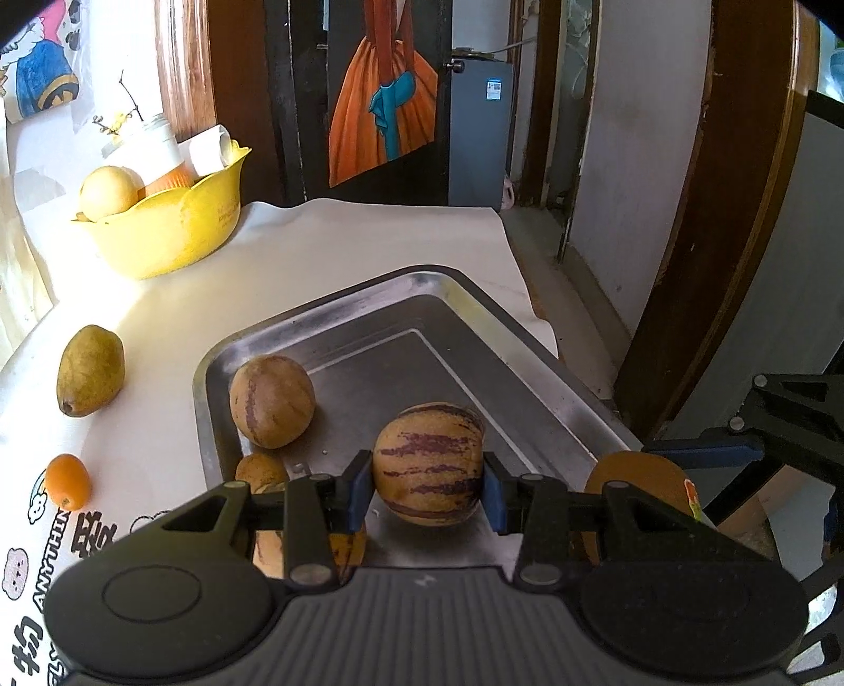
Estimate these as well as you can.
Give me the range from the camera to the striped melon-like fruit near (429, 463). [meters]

0.134 m.

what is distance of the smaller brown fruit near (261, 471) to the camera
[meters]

0.165 m.

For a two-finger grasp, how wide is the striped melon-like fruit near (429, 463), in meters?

0.040 m.

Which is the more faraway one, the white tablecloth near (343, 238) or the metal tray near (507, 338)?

The white tablecloth.

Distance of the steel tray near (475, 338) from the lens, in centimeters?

25.6 cm.

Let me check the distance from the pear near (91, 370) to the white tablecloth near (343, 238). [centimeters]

27.4 cm.

